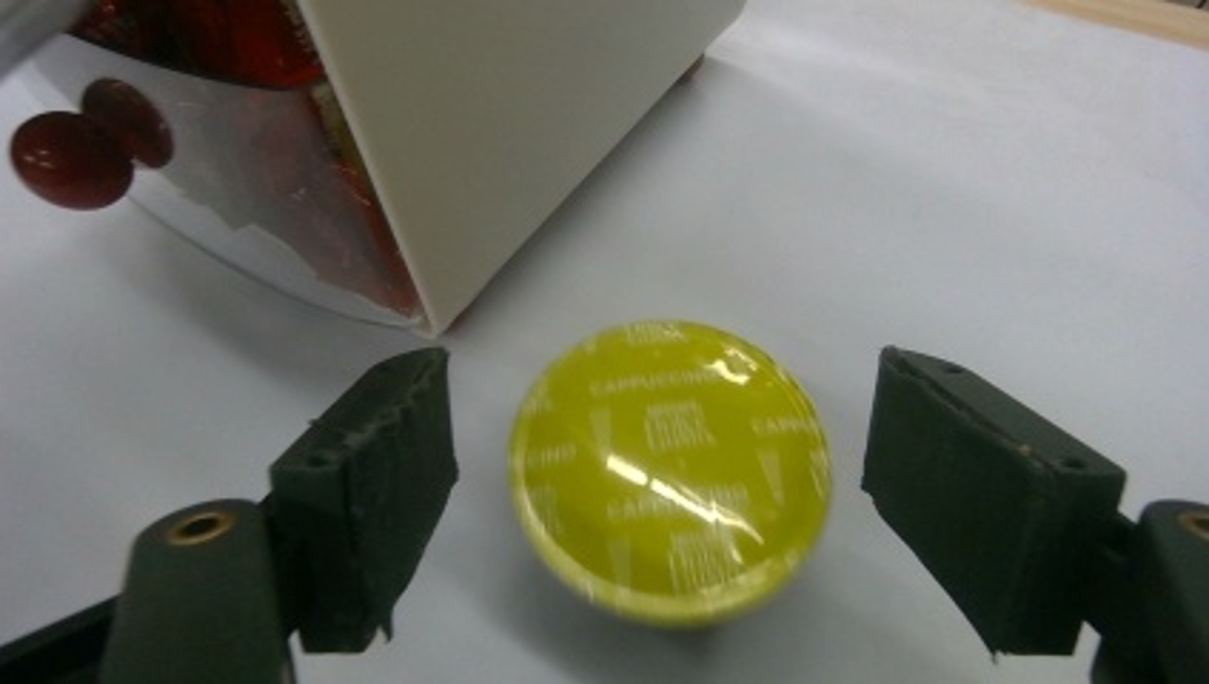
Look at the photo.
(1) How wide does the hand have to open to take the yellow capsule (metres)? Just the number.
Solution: 0.052
